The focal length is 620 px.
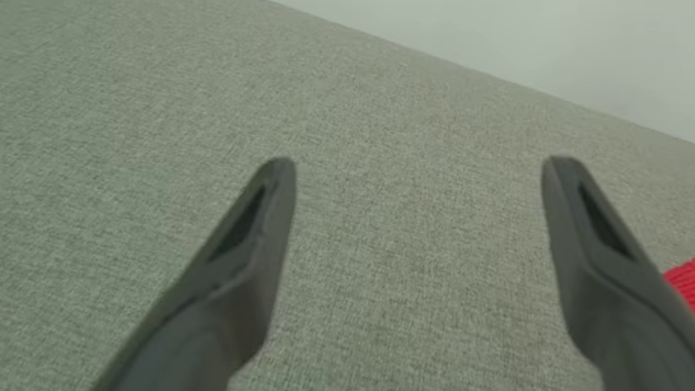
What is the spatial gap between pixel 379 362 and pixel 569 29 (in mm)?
462

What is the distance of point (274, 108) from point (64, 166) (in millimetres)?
100

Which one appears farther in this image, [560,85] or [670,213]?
[560,85]

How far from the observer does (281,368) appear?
19.6 cm

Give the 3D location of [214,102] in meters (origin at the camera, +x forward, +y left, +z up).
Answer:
(0.299, 0.064, 0.045)

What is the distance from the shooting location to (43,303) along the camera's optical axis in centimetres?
19.8

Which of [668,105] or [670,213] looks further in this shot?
[668,105]

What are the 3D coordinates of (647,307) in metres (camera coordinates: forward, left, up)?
(0.071, -0.036, -0.014)

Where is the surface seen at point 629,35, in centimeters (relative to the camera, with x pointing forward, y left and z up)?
(54.9, -26.9, 15.4)

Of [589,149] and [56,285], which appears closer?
[56,285]

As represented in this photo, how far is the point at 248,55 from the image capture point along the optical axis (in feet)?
1.157

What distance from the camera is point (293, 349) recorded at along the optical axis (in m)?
0.202

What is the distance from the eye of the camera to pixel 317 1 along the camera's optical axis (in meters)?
0.593

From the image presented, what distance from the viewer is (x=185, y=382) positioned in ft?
0.229

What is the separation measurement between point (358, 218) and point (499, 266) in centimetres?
6.1

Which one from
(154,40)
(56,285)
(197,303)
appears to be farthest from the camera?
(154,40)

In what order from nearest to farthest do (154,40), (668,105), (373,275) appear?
(373,275)
(154,40)
(668,105)

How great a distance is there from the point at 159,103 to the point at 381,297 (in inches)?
5.69

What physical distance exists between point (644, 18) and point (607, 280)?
1.822ft

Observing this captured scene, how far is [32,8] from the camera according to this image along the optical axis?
0.357 m

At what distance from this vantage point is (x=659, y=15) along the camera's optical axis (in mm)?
535

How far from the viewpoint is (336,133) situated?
0.300 meters

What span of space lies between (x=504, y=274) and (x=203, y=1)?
0.281m
